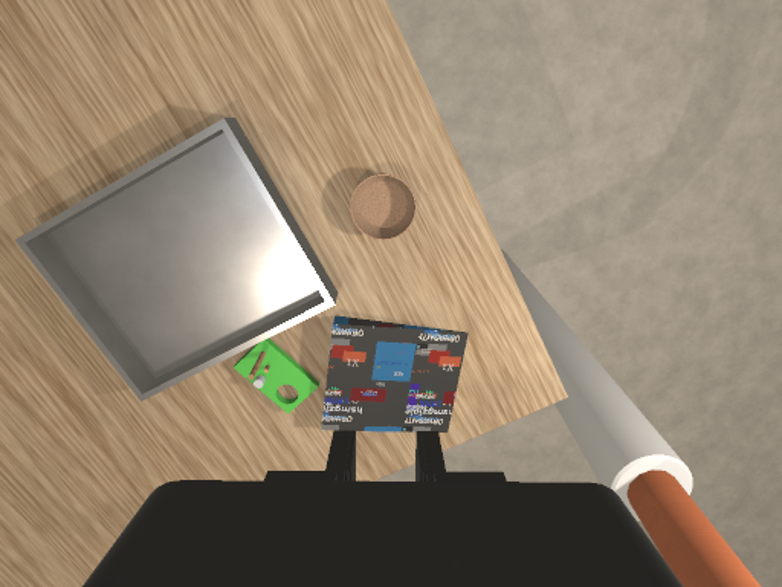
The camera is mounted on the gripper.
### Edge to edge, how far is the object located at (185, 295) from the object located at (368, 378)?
2.0 centimetres

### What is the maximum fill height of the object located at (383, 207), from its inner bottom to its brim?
1.7 centimetres

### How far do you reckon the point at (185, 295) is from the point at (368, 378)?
19.8 centimetres

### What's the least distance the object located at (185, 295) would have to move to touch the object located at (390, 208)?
5.0 centimetres

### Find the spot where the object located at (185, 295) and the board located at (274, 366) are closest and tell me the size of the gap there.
0.5 centimetres

